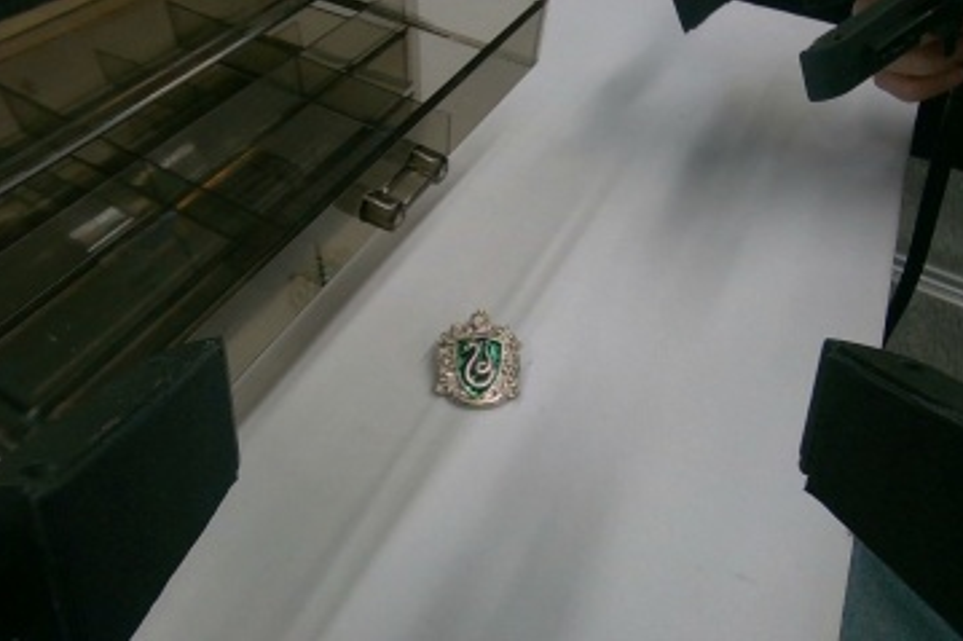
Input: Edge to edge, how wide is the silver crest pin? (Unit: centimeters) Answer in JSON.
Output: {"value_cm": 3.2}
